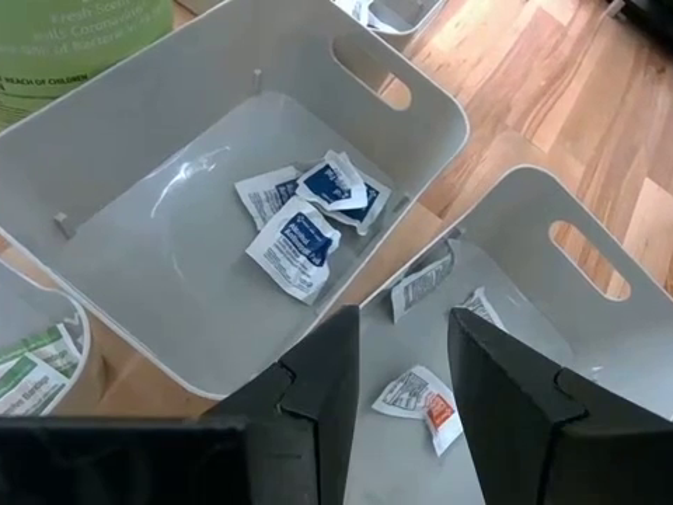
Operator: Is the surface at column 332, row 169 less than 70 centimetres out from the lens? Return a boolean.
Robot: true
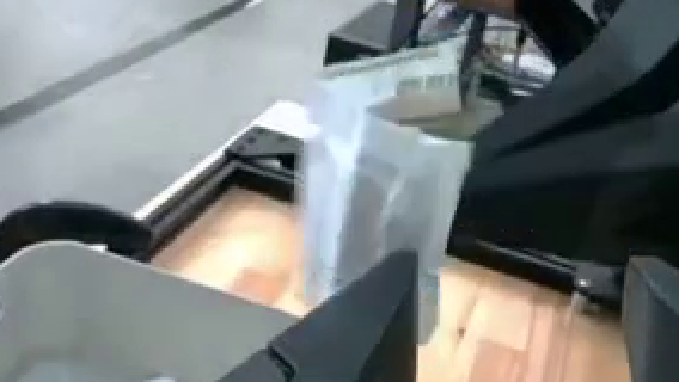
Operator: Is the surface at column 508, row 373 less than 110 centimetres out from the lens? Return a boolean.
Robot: true
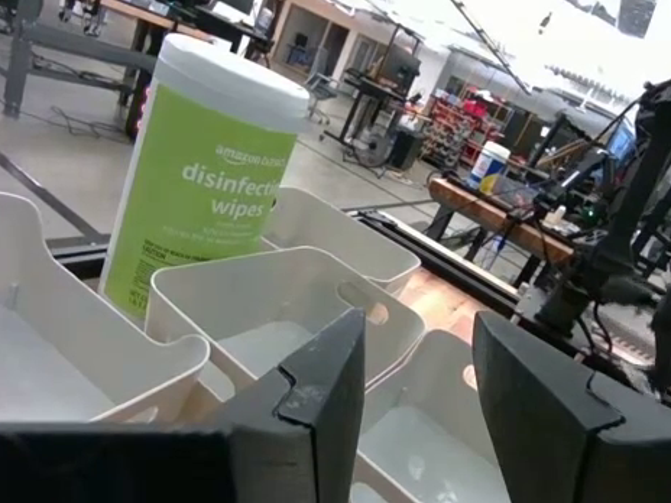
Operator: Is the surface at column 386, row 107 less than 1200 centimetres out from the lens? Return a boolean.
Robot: true
